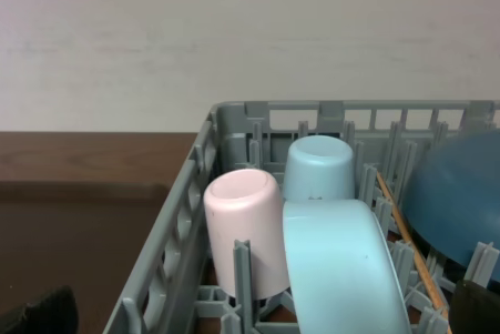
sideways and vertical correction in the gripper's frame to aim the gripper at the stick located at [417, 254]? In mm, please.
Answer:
Right 119 mm and down 101 mm.
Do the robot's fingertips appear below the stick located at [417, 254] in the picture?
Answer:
Yes.
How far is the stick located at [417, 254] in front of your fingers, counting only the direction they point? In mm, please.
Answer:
165 mm.
